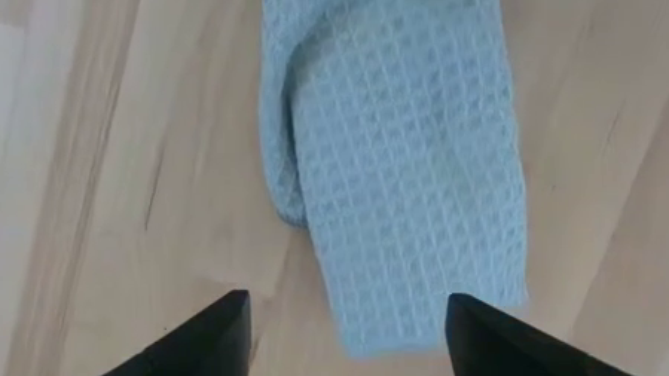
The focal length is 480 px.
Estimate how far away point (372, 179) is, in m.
0.20
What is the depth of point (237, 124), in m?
0.22
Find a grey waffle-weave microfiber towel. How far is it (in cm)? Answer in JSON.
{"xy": [390, 128], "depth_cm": 19.3}
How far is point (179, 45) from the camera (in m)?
0.21
